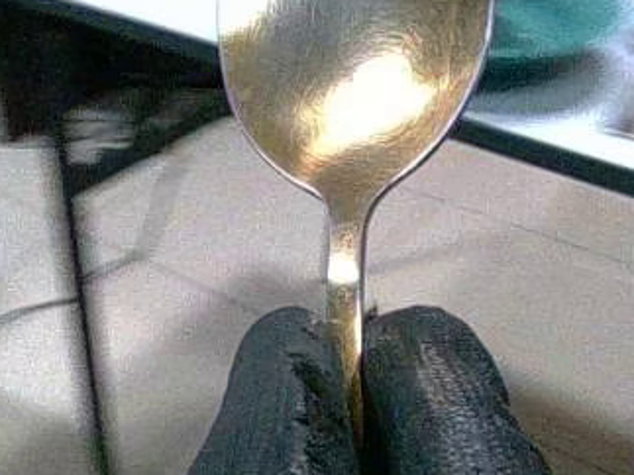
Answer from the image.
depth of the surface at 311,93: 12 centimeters
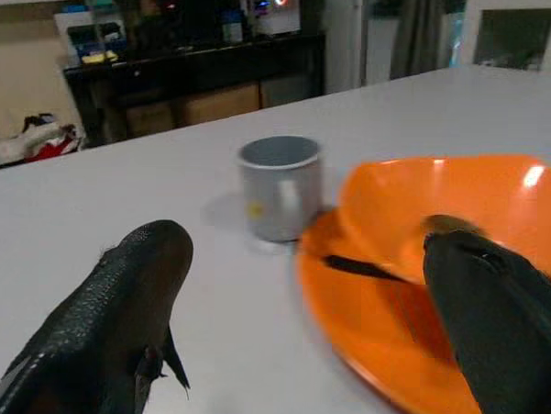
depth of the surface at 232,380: 23 centimeters
